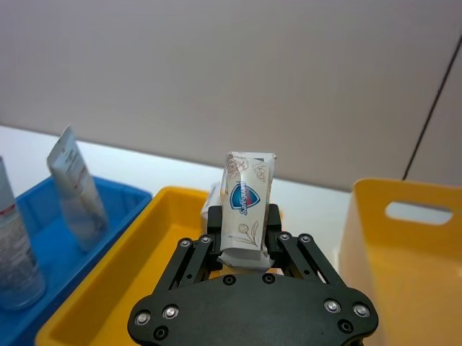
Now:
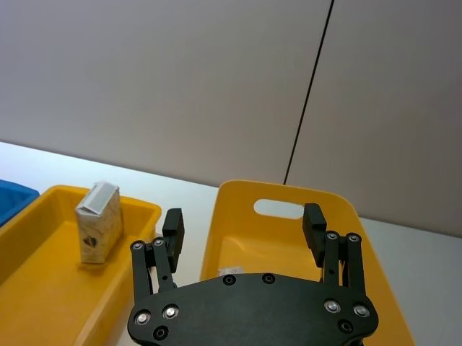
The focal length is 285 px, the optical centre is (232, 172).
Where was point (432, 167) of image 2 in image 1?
out of view
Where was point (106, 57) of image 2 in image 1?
[206, 51]
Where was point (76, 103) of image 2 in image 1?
[171, 102]
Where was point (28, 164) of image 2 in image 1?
[127, 166]
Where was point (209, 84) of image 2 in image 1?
[320, 71]
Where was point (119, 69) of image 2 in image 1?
[219, 63]
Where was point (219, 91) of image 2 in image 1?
[332, 79]
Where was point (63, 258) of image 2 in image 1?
hidden
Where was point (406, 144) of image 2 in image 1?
out of view
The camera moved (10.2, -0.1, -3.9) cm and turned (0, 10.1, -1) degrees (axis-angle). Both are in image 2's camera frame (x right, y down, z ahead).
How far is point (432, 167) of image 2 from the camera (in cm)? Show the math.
In image 1: out of view, so can't triangulate
Depth by eye ~ 50.5 cm
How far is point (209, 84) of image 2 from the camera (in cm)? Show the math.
In image 1: (320, 71)
Lens distortion: small
Without the rotation = (320, 71) rotated by (0, -10.1, 1) degrees = (269, 76)
Parallax in x = 269 - 209 = 60 px
Pixels from centre = 269 - 232 = 37 px
Depth = (focal length * move right - pixels from centre * move ahead) / parallax = (285 * 10.2 - 37 * (-3.9)) / 60 = (2907 - (-144.3)) / 60 = 3051.3 / 60 = 50.9 cm
